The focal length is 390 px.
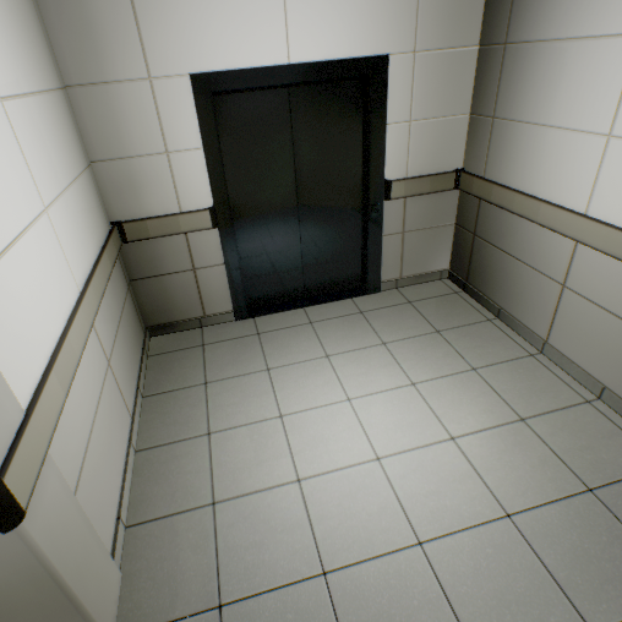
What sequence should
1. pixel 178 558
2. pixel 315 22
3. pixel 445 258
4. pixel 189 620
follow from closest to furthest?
pixel 189 620, pixel 178 558, pixel 315 22, pixel 445 258

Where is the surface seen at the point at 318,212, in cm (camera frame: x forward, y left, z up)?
(356, -7, 92)

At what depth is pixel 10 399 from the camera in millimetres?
1279

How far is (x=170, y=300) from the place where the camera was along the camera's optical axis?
3496 mm

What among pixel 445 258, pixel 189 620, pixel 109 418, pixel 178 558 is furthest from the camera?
pixel 445 258

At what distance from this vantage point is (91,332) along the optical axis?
7.19 feet

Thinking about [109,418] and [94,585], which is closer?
[94,585]

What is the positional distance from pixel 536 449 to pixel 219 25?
134 inches

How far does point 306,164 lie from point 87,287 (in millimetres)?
2032

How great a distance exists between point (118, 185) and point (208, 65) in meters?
1.11

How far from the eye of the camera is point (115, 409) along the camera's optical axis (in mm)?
2394

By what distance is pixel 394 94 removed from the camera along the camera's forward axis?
308 centimetres

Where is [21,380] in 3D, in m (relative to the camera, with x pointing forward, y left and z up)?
(1.41, 1.08, -0.25)

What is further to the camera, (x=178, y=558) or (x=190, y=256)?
(x=190, y=256)

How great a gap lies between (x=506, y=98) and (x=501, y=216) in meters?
0.89

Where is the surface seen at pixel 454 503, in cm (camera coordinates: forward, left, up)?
(224, -77, -103)

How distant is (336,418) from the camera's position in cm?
275

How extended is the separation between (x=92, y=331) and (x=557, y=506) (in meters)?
2.71

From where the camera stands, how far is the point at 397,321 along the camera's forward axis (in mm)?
3637

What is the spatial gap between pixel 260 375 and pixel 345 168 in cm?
193

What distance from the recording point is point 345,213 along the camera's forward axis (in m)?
3.64

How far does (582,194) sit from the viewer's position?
255 cm

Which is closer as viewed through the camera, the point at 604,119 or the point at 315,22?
the point at 604,119
